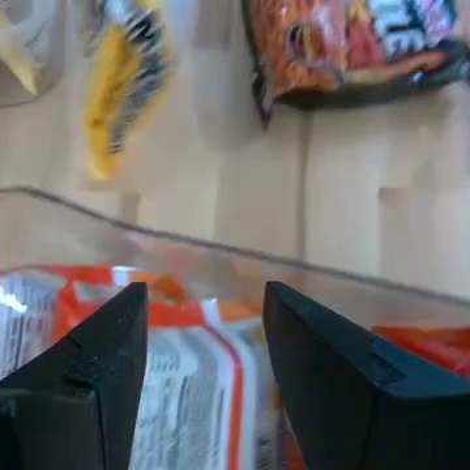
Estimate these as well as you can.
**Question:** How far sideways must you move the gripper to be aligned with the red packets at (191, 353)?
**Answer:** 0.4 cm left.

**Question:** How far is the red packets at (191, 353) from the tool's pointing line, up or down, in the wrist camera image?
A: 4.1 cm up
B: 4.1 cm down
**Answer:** B

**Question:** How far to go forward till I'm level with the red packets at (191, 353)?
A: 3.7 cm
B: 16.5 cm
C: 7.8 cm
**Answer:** A

